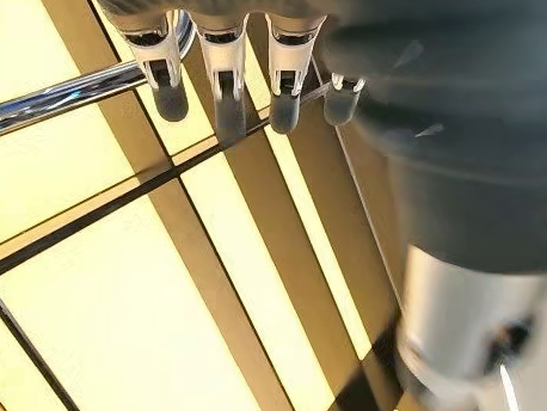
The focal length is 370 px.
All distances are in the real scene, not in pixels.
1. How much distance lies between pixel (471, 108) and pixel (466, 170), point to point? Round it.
1 cm
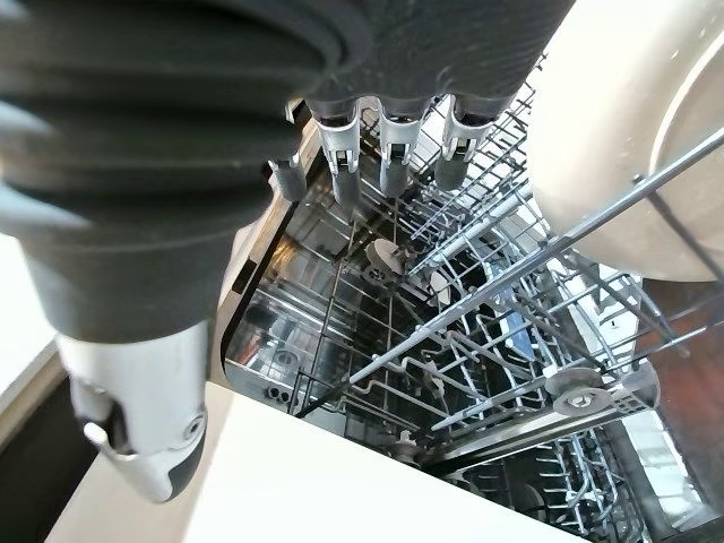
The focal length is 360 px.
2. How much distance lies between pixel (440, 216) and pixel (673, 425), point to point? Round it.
33 cm
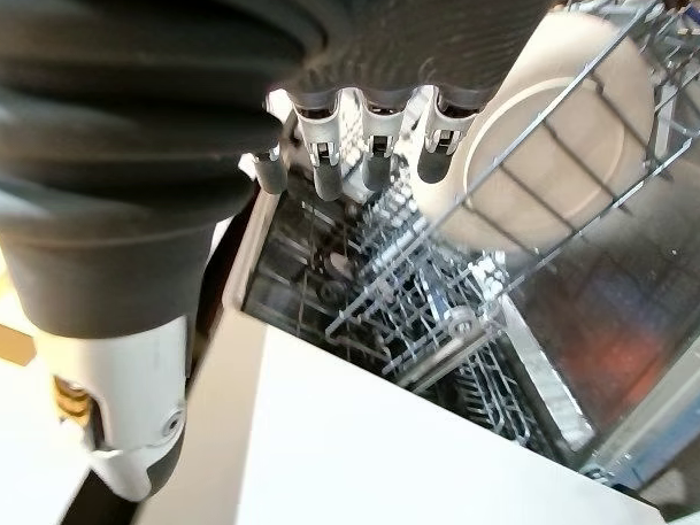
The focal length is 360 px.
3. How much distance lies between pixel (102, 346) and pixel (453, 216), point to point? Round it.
29 cm
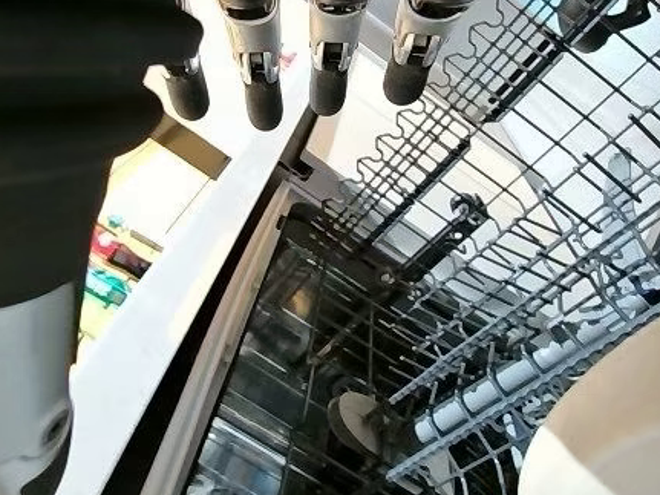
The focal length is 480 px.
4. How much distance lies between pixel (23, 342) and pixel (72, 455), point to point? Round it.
18 cm
